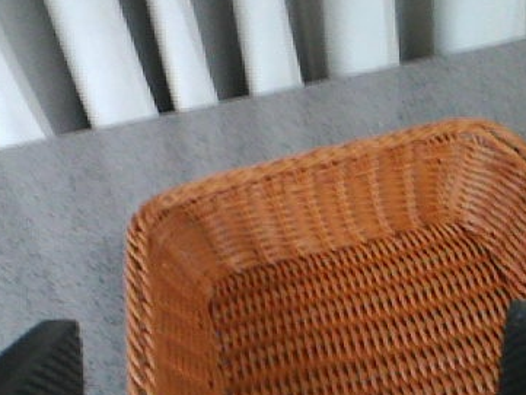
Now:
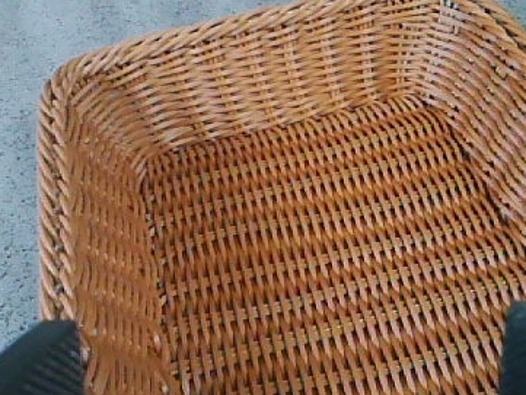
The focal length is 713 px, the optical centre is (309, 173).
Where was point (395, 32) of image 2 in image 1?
[434, 167]
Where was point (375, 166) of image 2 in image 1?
[419, 287]
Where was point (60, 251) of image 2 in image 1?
[145, 365]
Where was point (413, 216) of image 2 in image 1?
[454, 333]
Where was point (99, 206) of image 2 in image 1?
[175, 324]
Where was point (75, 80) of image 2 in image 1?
[155, 214]
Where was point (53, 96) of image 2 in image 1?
[138, 228]
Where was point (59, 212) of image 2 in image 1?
[143, 330]
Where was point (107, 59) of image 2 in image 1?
[182, 194]
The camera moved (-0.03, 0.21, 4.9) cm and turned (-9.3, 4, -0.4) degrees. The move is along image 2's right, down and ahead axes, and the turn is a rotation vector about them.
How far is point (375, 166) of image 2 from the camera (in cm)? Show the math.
Match in image 1: (419, 287)
Lens distortion: small
Corrected for the turn = (419, 287) rotated by (9.3, -4, 0.4) degrees = (367, 170)
Parallax in x = 367 − 375 = -8 px, too small to triangulate
Depth by eye ≈ 38.4 cm
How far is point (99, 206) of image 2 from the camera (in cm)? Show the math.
Match in image 1: (175, 324)
Lens distortion: small
Corrected for the turn = (175, 324) rotated by (9.3, -4, 0.4) degrees = (125, 206)
Parallax in x = 125 − 99 = 26 px
Pixels from centre = 125 − 309 = -184 px
Depth = (focal length × move right − pixels from centre × move ahead) ÷ parallax = (713 × (-0.03) − (-184) × 4.9) ÷ 26 = (-21.39 − (-901.6)) ÷ 26 = 880.21 ÷ 26 = 33.9 cm
